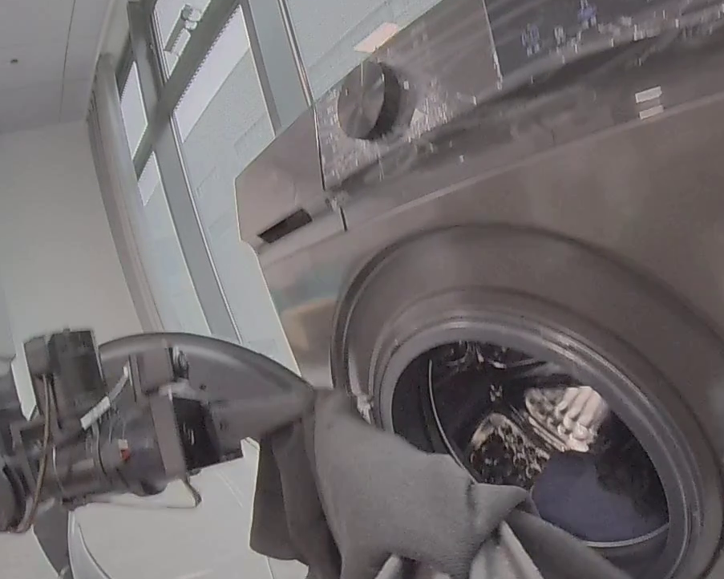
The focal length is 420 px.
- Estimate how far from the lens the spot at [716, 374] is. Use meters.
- The camera is 0.172 m from the spot at [716, 374].
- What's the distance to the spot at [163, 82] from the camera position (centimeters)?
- It's roughly 264.0 cm from the lens.
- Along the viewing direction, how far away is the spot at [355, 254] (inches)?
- Around 14.6 in.
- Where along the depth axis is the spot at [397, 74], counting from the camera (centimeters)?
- I'd estimate 27.1 cm.
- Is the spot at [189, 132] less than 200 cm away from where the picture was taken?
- no
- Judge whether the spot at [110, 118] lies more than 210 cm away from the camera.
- yes
